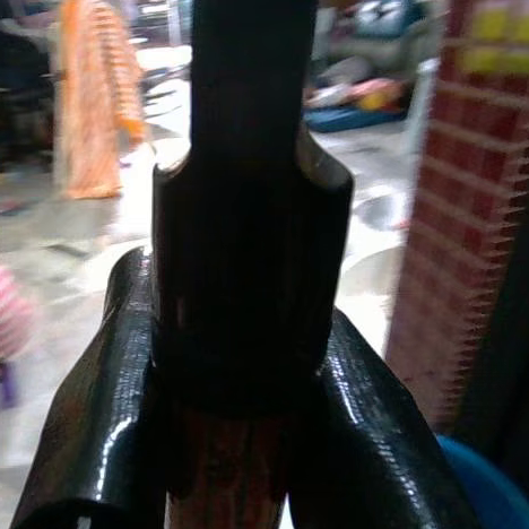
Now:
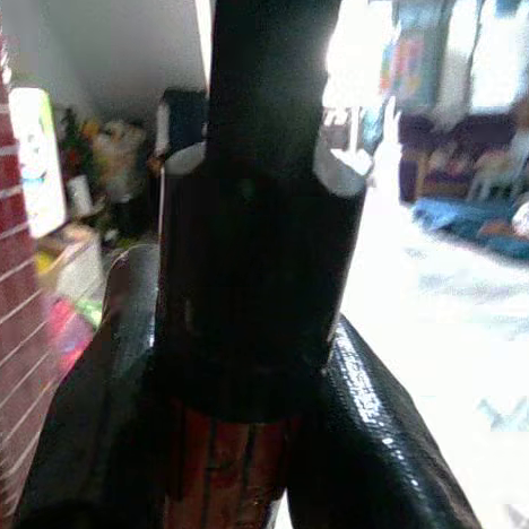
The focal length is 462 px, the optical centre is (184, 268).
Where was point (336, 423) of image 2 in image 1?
on the gripper
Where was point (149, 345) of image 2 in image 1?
on the gripper
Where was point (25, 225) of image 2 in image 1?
out of view
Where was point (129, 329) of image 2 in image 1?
on the gripper
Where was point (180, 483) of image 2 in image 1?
on the gripper
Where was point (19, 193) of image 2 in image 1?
out of view
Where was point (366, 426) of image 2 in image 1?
on the gripper
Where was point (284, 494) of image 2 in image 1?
on the gripper
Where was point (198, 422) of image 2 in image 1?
on the gripper
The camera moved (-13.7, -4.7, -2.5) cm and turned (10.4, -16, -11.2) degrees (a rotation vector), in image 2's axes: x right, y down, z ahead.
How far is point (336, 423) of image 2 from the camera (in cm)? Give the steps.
Same point in image 1: it moves with the camera, so can't triangulate
Depth by eye ≈ 5.8 cm
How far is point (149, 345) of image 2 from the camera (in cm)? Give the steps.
Same point in image 1: it moves with the camera, so can't triangulate
Depth by eye ≈ 6.5 cm
